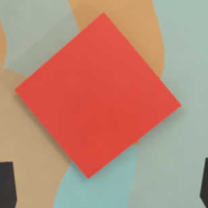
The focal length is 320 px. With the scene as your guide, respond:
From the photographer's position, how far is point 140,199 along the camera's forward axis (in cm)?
20.6

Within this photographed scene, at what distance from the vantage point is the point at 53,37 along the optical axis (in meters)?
0.200

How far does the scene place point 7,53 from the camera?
20.1 centimetres

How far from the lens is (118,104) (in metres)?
0.195

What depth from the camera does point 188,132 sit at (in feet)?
0.665

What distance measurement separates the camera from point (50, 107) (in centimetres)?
19.6

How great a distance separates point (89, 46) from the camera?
0.194 metres

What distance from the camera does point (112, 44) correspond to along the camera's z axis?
0.634 ft
